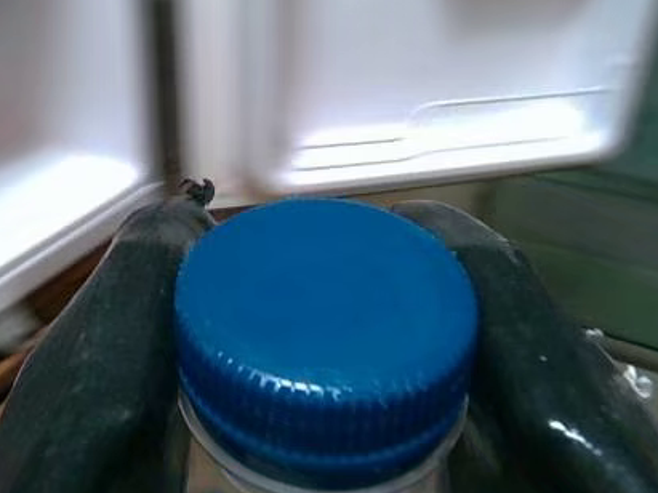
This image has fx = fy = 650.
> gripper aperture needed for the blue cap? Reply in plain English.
Close to 0.028m.
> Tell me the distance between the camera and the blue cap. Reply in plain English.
It's about 0.063m away.
